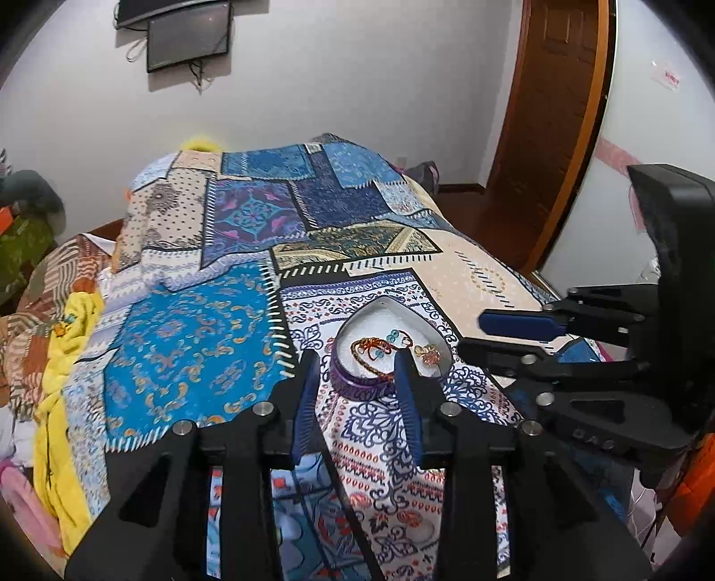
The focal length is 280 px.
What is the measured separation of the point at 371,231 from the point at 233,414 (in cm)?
33.3

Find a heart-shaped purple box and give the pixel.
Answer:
(357, 380)

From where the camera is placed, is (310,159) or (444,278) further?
(310,159)

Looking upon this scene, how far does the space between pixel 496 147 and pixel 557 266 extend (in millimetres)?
1225

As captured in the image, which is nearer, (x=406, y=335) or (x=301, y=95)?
(x=406, y=335)

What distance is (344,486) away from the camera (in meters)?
0.16

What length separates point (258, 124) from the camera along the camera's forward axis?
44.81 inches

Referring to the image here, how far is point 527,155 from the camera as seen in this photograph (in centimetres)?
149.8

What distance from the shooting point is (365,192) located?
2.124 ft

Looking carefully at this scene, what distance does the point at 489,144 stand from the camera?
70.66 inches

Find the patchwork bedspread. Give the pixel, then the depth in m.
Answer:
(214, 357), 0.230 m

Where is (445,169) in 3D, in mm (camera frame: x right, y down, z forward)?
(649, -884, 1850)

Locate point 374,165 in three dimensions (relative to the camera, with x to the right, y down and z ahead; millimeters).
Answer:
(45, -346, 721)

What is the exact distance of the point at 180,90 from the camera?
818 millimetres

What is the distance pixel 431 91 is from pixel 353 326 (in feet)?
5.70

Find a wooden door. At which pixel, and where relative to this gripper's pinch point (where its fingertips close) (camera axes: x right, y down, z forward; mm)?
[558, 133], offset (1284, -1026, 1077)

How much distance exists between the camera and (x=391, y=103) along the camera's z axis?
133.1 cm

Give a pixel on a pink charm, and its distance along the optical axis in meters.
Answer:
(426, 352), 0.224 meters

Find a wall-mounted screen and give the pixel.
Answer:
[187, 33]

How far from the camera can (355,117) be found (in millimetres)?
1326

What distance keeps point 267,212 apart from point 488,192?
2.01 meters

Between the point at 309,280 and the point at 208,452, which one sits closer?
the point at 208,452
